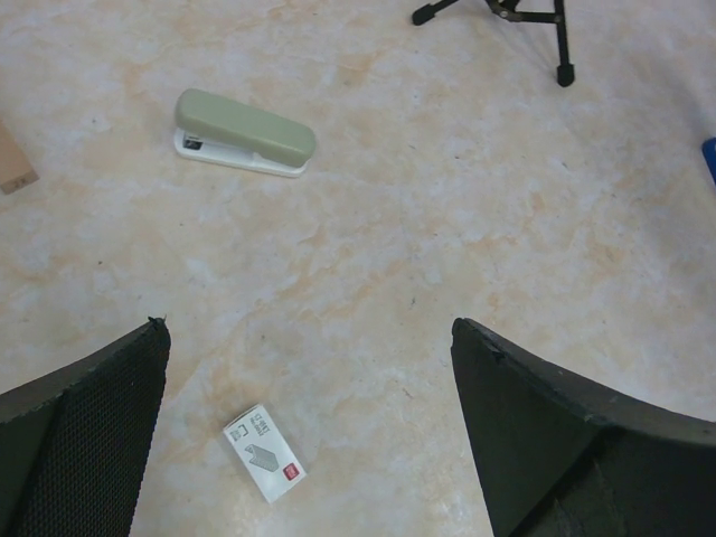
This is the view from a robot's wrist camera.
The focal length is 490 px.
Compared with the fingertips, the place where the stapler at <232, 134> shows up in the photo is higher.
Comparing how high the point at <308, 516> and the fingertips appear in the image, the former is lower.
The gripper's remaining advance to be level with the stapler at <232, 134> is 8.6 in.
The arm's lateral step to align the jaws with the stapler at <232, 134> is 2.3 in left.
